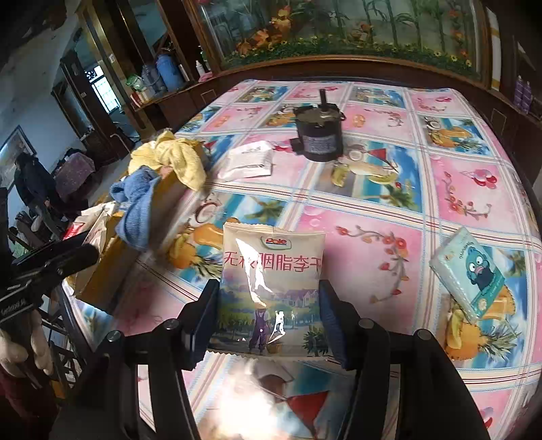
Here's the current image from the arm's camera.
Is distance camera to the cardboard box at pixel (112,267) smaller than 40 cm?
Yep
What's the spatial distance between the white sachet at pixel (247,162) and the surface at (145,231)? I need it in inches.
6.3 in
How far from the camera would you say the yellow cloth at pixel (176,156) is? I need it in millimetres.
249 mm
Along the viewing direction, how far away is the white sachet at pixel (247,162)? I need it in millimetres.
275 mm
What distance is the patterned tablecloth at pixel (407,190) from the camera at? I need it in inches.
7.7 in
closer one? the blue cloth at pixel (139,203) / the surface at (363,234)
The surface at (363,234)
